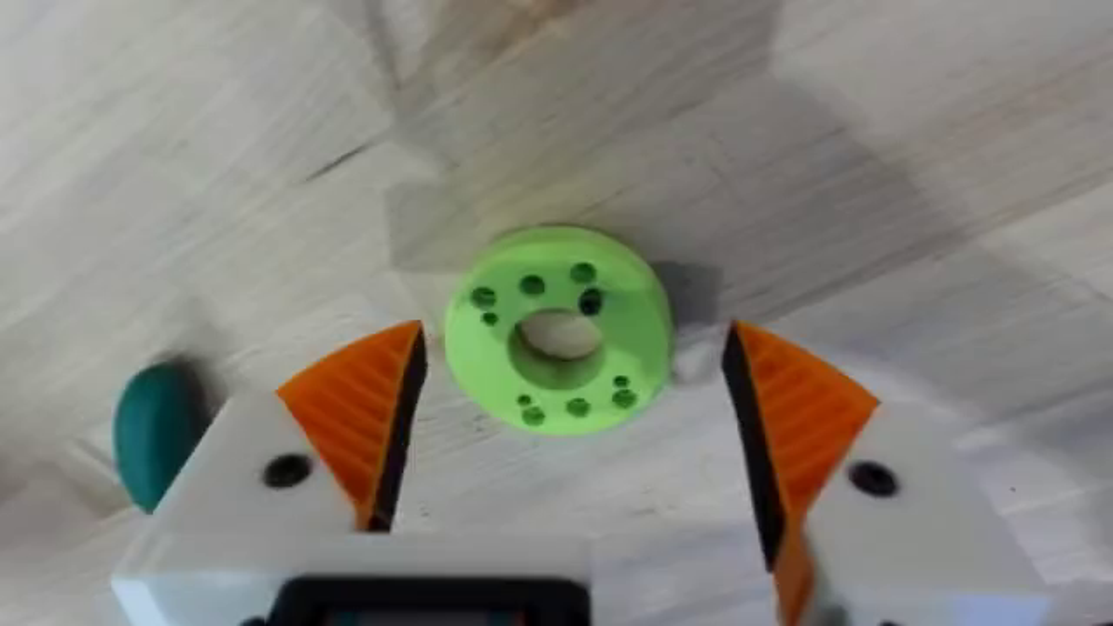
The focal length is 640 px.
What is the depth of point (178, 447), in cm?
28.7
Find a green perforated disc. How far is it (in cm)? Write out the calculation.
Position in the image: (559, 268)
Opposite edges: (446, 331), (672, 331)
Size in pixels = 672 − 446 = 226 px
Physical size ≈ 8.5 cm
Depth = focal length × physical size ÷ size in pixels = 640 × 8.5 ÷ 226 = 24.1 cm
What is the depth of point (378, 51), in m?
0.214
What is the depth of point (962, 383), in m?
0.257
